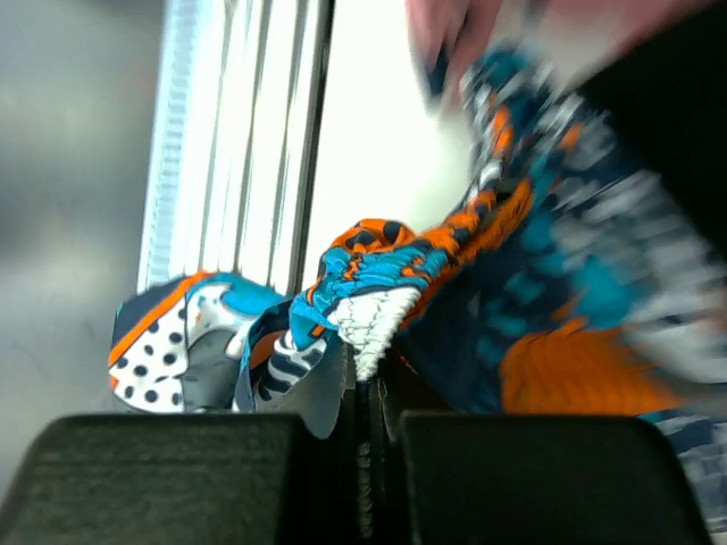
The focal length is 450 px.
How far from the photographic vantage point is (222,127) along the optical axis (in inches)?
14.67

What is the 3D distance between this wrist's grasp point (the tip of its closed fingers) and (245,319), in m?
0.219

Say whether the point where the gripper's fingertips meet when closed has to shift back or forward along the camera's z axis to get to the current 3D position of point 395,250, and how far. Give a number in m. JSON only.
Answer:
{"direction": "back", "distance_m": 0.024}

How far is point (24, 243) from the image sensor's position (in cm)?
38.4

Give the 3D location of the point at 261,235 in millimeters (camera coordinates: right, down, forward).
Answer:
(-88, -35, 370)

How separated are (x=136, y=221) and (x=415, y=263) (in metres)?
0.336

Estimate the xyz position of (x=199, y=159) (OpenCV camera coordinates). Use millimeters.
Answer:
(-142, -100, 374)

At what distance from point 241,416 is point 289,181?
13.82 inches

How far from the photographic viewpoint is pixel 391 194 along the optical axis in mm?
363

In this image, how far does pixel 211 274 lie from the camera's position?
1.179 ft

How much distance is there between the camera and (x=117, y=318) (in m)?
0.363

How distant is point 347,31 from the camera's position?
366 millimetres

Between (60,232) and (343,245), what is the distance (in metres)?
0.356

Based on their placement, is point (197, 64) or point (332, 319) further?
point (197, 64)

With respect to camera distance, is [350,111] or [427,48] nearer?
[427,48]

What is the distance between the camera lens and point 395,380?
3.73 inches

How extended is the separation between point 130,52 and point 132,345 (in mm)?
250

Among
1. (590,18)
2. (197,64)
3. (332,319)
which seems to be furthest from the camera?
(197,64)

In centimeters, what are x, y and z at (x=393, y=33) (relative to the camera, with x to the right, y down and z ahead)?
(2.1, -20.1, 36.3)

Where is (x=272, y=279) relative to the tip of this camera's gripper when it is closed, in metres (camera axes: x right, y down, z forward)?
(-0.078, -0.017, 0.220)

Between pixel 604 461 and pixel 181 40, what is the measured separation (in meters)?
0.442

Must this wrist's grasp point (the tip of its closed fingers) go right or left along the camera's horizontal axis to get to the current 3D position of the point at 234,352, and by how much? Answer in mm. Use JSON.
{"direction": "left", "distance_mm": 103}

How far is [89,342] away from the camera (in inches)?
14.98

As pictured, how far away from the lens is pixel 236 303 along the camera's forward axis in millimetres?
346

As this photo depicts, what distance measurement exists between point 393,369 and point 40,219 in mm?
411

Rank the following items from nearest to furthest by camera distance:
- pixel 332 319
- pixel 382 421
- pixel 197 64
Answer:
pixel 382 421 < pixel 332 319 < pixel 197 64

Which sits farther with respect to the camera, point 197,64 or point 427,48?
point 197,64
